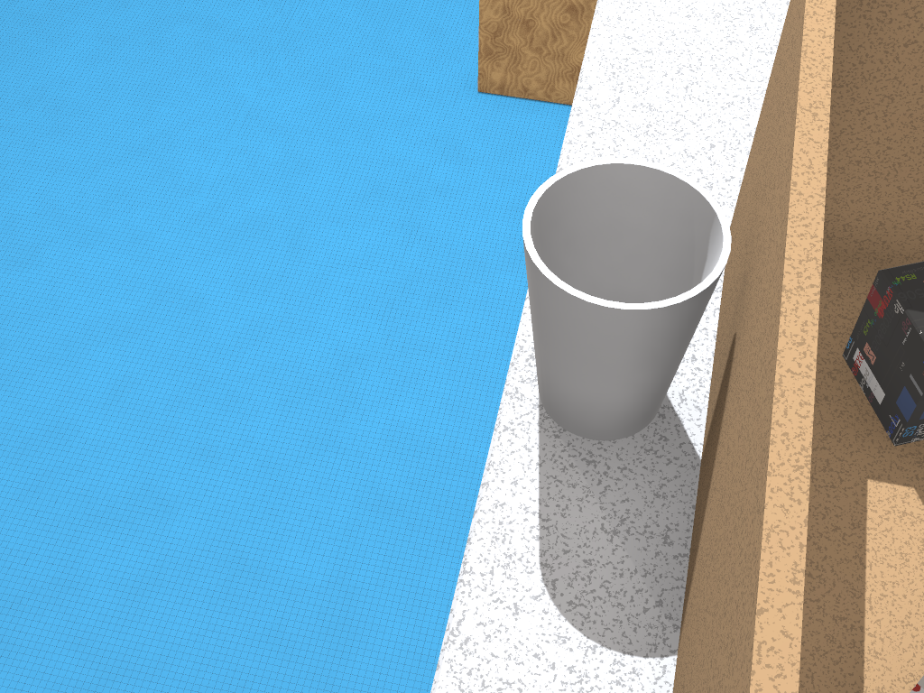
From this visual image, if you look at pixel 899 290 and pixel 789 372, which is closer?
pixel 789 372

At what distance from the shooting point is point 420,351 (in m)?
1.69

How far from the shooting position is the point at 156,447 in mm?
1586

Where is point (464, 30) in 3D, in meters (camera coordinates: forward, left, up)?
(2.149, -0.004, 0.583)

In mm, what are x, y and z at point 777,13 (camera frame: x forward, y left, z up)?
(682, -185, 195)

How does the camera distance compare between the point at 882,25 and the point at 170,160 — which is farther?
the point at 170,160

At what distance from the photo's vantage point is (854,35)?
46.5 cm

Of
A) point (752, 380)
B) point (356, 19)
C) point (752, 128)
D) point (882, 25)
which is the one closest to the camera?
point (752, 380)

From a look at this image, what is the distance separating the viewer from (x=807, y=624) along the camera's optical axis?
1.455 feet

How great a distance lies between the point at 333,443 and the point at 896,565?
118.4 centimetres

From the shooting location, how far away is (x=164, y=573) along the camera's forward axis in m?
1.47

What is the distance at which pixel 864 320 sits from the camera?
0.50 metres

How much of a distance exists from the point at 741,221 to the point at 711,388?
7.5cm

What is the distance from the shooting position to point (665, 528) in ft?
1.55

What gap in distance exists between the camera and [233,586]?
1459 millimetres

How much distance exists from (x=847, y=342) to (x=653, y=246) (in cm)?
11.4

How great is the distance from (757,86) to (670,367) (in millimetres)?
249

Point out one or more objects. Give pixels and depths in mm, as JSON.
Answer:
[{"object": "cup", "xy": [620, 258], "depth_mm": 491}]
